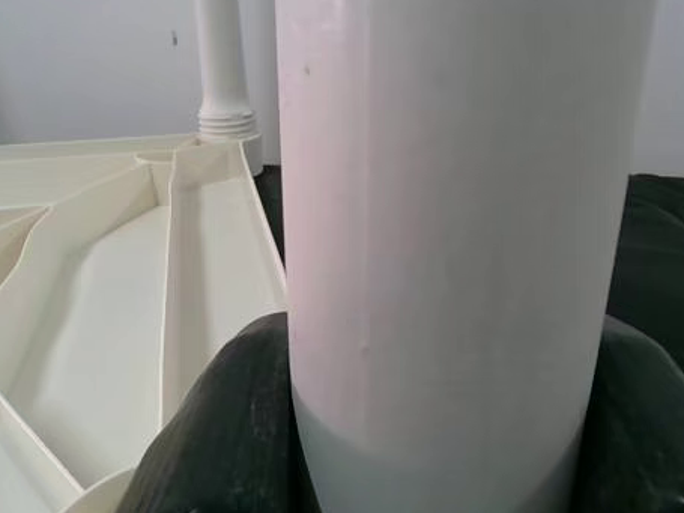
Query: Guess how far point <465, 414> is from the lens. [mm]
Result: About 58 millimeters
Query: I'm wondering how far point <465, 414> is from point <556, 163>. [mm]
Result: About 25 millimeters
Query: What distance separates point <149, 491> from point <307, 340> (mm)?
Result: About 21 millimeters
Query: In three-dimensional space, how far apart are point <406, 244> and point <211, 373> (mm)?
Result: About 28 millimeters
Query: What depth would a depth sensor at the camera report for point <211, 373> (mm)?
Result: About 68 millimeters
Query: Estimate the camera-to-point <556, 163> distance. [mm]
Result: About 54 millimeters
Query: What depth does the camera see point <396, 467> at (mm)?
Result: About 61 millimeters
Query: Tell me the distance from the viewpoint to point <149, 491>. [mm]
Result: About 57 millimeters
